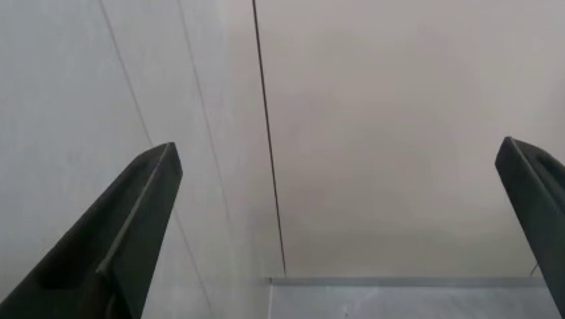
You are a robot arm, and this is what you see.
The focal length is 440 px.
how about pixel (190, 161), is it farther than 130 millimeters from the camera
A. Yes B. No
A.
How far is pixel (275, 186) from me, looking through this camera?
A. 338 millimeters B. 208 millimeters C. 897 millimeters D. 551 millimeters
D.
For pixel (529, 55) and pixel (279, 253), whose distance to the camera is larger?
A. pixel (529, 55) B. pixel (279, 253)
B.
Tell me whether pixel (376, 156) is closer to the camera than pixel (122, 113).
A. Yes B. No
B.
